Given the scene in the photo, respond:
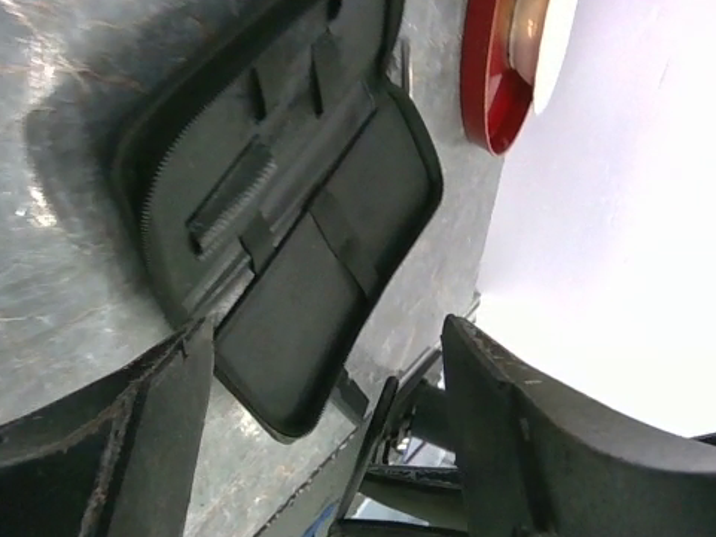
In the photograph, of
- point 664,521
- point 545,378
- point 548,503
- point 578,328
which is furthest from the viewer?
point 578,328

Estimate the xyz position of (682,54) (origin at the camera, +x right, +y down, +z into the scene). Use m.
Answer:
(0.407, -0.270, 0.738)

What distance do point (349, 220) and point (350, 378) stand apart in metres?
0.180

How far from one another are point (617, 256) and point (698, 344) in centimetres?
16.1

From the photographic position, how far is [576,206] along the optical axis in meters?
0.833

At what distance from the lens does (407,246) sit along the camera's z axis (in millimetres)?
394

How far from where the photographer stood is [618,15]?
29.68 inches

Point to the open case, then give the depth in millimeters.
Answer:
(282,222), 298 millimeters

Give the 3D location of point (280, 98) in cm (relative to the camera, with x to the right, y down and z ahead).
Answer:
(-3.5, -7.5, 25.5)

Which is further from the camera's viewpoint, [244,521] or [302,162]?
[244,521]

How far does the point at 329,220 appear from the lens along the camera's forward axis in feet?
1.086

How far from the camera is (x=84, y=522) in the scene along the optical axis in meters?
0.068

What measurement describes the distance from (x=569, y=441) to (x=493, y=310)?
2.870 ft

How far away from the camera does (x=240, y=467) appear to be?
0.350 metres

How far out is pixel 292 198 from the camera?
301 millimetres

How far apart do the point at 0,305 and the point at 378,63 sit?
251mm

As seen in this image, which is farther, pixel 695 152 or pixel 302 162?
pixel 695 152

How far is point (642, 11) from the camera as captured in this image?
2.436 feet
